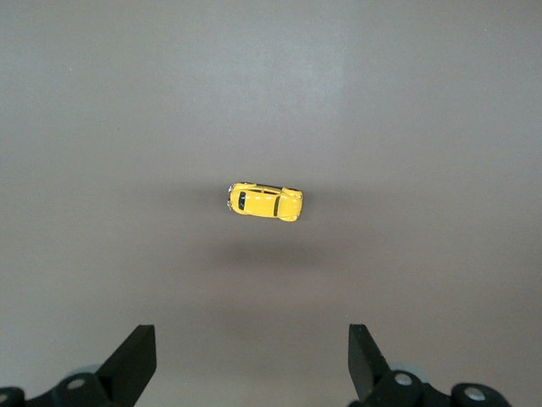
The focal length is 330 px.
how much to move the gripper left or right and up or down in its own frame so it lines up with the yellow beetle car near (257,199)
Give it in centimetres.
1.3 cm to the left / 4.7 cm up
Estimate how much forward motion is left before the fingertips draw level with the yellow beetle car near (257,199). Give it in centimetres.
around 29.9 cm
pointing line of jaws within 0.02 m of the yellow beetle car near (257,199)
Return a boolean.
false
